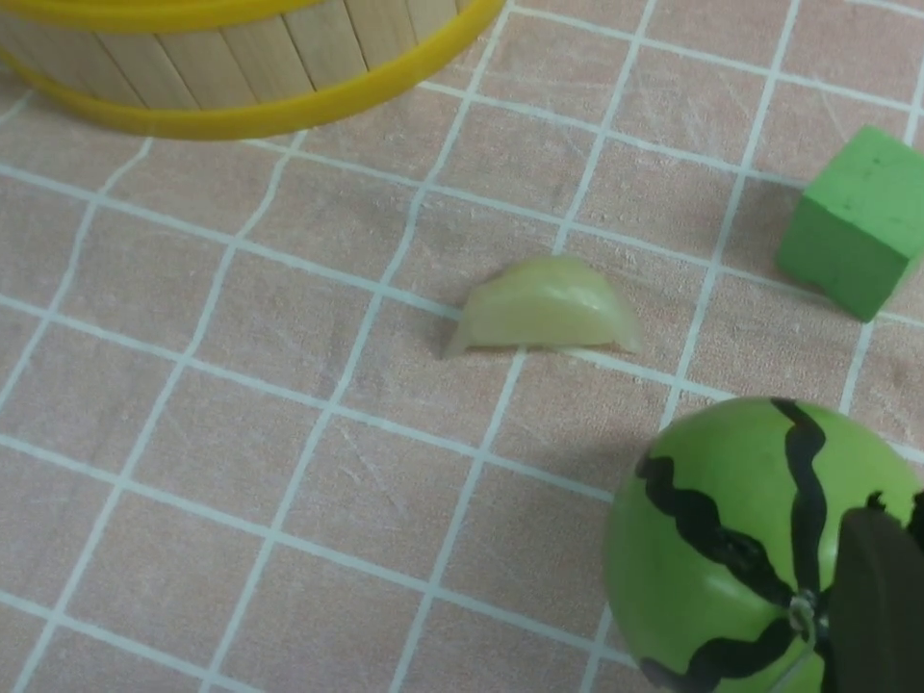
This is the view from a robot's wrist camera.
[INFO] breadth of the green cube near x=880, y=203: 4 centimeters.
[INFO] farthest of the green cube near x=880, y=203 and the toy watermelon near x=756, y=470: The green cube.
